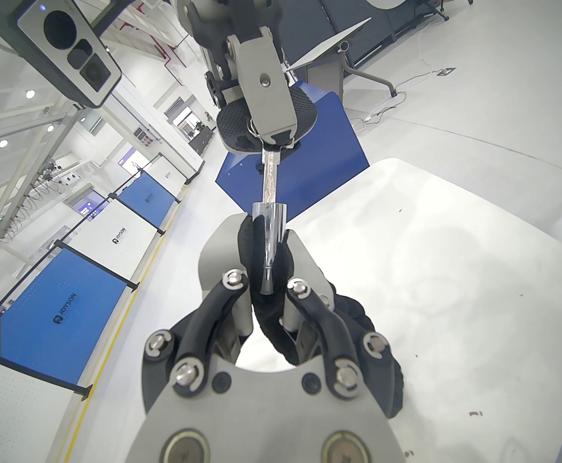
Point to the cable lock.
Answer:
[270, 237]

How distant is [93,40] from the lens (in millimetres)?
104

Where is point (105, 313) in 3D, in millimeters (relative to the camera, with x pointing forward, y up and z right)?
(2697, -1047, -2187)

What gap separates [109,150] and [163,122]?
1601mm

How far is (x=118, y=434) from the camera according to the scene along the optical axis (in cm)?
134.9

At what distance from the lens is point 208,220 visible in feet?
10.222

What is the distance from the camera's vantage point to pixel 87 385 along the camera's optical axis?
2.094 m

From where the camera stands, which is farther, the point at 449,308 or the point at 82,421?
the point at 82,421

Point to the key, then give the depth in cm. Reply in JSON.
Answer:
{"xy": [270, 174], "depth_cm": 12.5}

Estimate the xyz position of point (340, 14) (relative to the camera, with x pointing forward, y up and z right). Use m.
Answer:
(3.004, 3.430, 1.106)

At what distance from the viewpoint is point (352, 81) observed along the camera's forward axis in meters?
3.307

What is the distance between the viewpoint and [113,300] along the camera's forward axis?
288.8 centimetres

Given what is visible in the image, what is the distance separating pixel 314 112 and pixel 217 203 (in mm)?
3427

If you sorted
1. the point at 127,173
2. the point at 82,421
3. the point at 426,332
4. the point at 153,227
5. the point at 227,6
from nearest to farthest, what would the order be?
the point at 227,6 < the point at 426,332 < the point at 82,421 < the point at 153,227 < the point at 127,173

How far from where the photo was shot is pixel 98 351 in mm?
2445

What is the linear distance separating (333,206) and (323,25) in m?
4.092

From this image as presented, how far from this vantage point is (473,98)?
54.79 inches

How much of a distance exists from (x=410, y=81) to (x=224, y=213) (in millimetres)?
2626

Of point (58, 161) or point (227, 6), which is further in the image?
point (58, 161)
